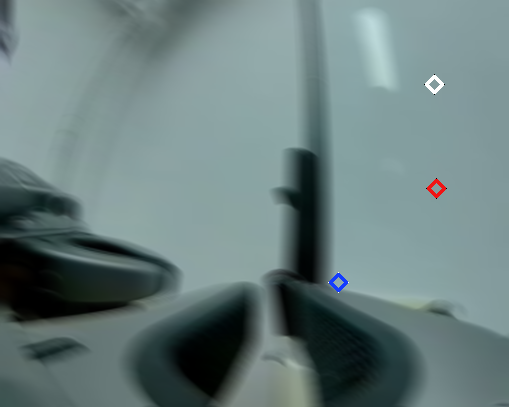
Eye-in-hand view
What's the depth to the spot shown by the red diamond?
About 6.0 in from the camera.

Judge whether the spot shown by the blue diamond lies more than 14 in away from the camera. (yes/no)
no

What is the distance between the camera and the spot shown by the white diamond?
Its depth is about 6.2 in.

